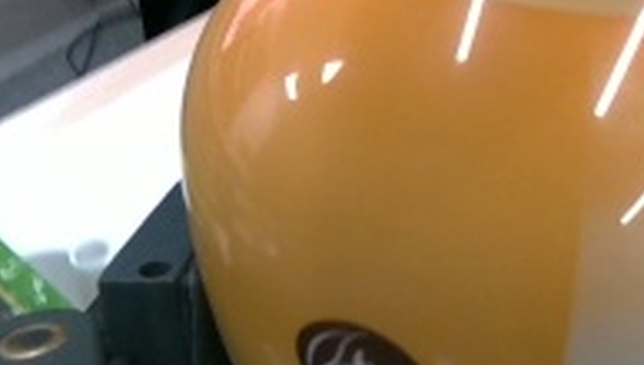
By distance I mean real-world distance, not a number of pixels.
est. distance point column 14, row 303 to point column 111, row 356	20 cm
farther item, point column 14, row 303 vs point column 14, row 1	point column 14, row 1
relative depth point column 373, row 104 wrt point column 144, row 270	-2 cm
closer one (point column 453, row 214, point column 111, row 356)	point column 453, row 214
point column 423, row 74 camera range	6 cm
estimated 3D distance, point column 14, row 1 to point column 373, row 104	220 cm
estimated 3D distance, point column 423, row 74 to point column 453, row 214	1 cm
